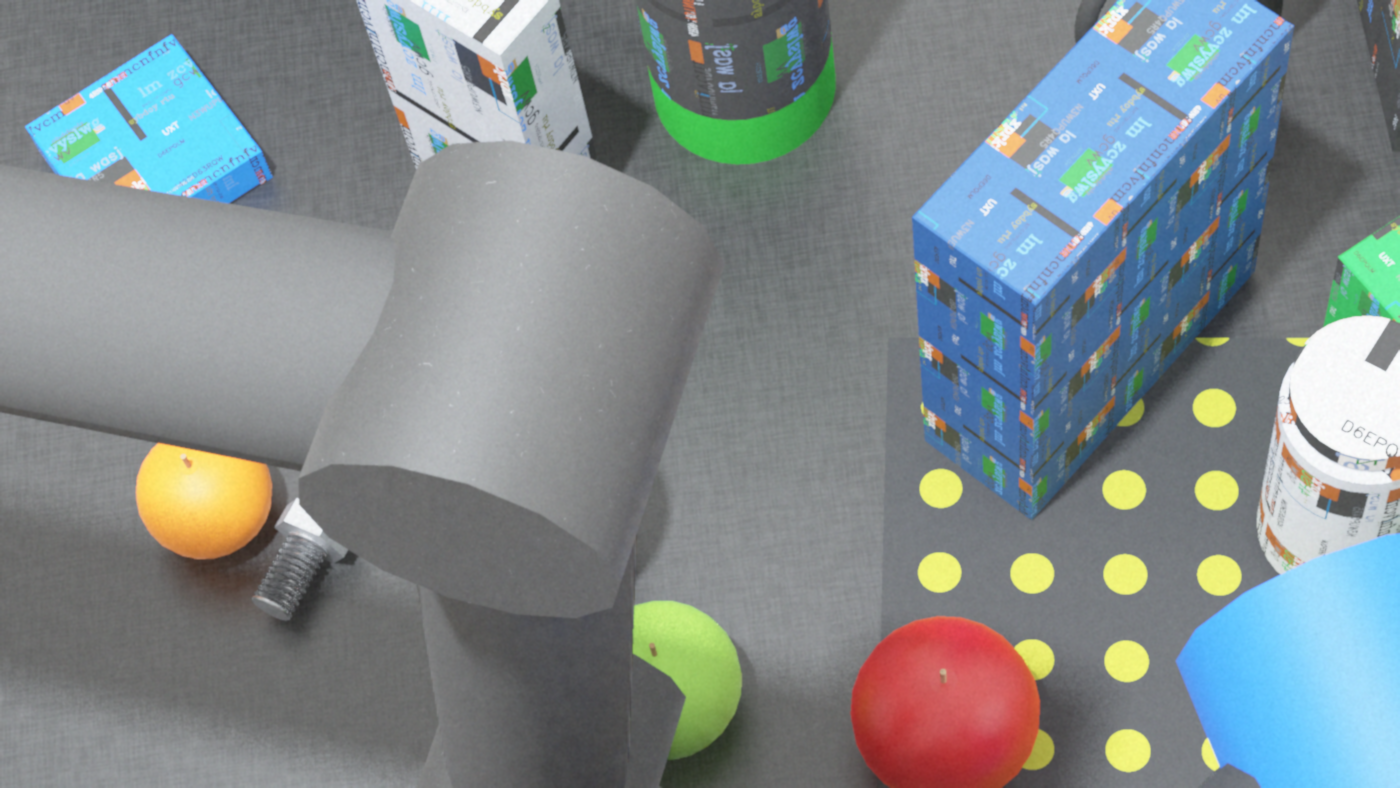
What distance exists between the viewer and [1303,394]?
1.15m

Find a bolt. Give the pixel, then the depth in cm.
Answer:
(294, 562), 129.8 cm

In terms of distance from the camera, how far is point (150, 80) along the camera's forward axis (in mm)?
1414

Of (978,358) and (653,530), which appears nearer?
(978,358)

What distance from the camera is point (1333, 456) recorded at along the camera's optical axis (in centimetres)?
114.9

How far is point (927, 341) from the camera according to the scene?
4.015 ft

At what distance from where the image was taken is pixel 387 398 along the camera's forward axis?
707 mm

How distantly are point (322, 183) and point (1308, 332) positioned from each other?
47.0 centimetres

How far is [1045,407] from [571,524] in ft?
1.75

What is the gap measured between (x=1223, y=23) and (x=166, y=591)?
1.742 ft

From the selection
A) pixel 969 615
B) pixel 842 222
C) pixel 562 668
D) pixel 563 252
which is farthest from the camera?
pixel 842 222

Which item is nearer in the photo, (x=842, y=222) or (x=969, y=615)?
(x=969, y=615)

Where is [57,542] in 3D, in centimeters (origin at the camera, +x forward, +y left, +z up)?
(133.8, 29.3, -6.8)

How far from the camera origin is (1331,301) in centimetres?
126.0

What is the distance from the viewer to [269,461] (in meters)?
0.76

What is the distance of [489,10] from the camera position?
1229 millimetres

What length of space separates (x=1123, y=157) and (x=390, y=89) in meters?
0.37

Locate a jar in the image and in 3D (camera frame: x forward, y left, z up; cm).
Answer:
(1334, 445), at (114.3, -24.7, -2.0)

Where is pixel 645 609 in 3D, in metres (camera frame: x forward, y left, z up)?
(1.238, 0.023, -0.091)
